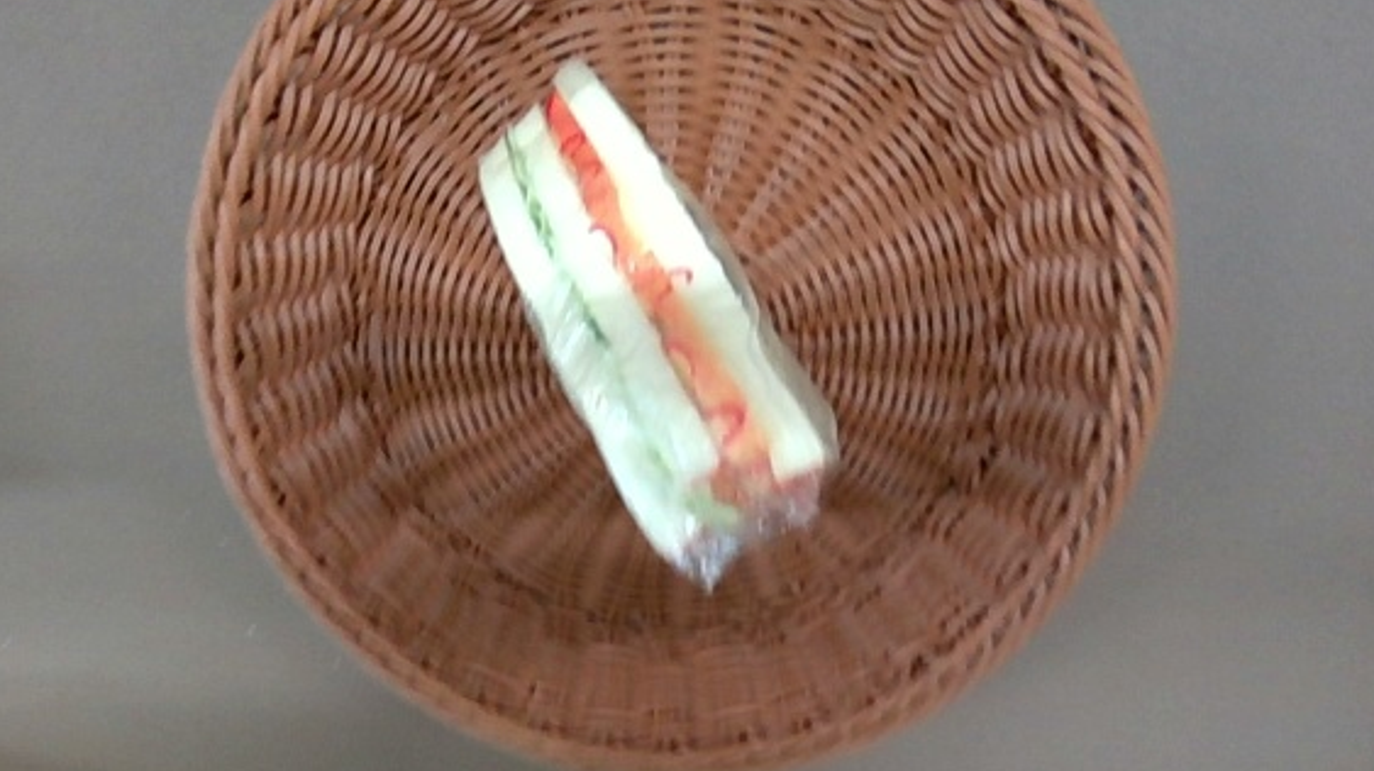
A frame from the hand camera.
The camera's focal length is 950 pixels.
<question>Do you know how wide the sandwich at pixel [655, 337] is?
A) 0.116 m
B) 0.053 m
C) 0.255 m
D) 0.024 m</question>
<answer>B</answer>
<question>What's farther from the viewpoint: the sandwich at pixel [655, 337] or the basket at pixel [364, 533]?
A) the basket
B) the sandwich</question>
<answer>A</answer>
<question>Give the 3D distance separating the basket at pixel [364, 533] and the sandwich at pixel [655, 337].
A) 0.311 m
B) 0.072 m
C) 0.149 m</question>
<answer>C</answer>
